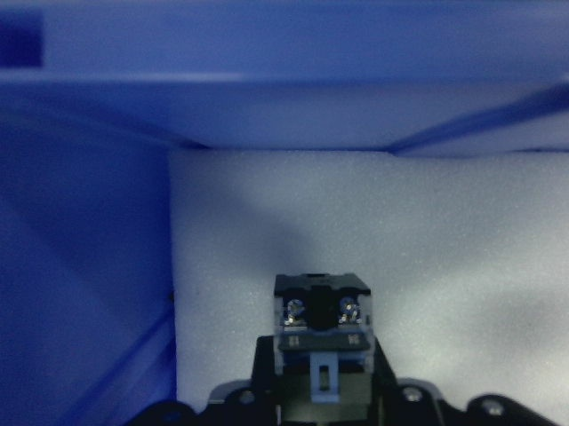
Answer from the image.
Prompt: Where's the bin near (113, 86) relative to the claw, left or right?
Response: Left.

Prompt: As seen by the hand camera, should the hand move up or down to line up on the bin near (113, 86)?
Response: Up.

